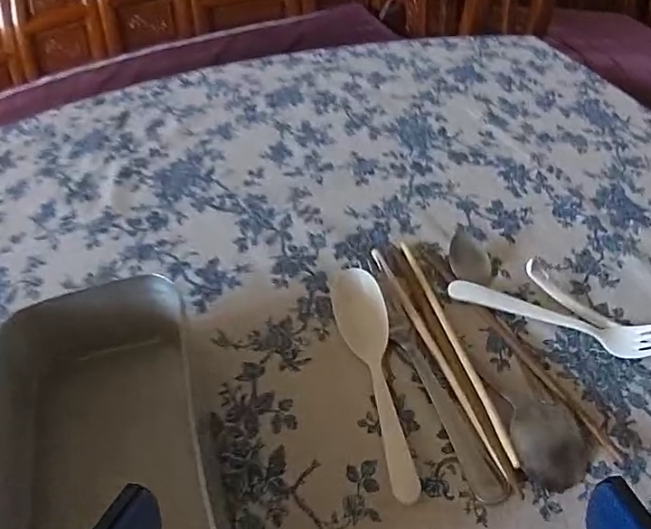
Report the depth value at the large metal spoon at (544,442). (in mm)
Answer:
264 millimetres from the camera.
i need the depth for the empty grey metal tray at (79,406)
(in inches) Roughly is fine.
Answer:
Approximately 12 inches.
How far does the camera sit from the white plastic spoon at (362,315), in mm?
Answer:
Somewhere near 347 millimetres.
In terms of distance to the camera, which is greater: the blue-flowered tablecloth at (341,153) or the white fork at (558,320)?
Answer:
The blue-flowered tablecloth, I'd say.
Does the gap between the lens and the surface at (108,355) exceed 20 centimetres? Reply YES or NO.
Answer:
YES
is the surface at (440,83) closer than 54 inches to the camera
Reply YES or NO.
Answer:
YES
